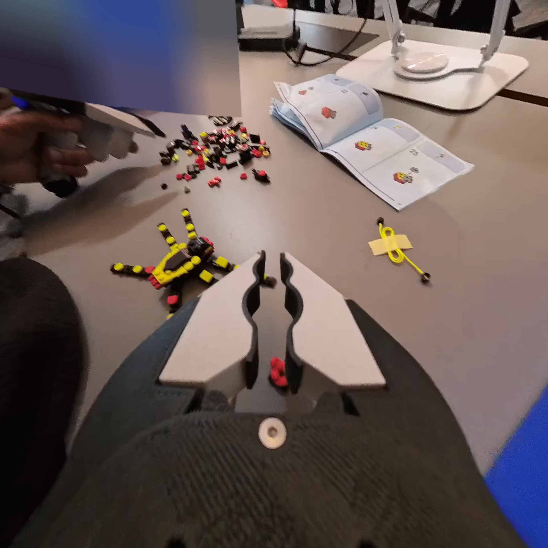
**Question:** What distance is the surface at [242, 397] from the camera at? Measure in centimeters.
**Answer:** Approx. 16.4cm

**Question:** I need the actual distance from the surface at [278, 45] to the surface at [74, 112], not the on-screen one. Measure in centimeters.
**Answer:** Approx. 44.2cm

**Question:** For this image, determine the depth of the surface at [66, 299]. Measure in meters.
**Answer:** Approx. 0.219m

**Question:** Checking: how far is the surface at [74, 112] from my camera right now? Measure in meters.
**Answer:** Approx. 0.241m

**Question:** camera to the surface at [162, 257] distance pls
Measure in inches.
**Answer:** Approx. 9.6in

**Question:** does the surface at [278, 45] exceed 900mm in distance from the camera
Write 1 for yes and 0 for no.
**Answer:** 0

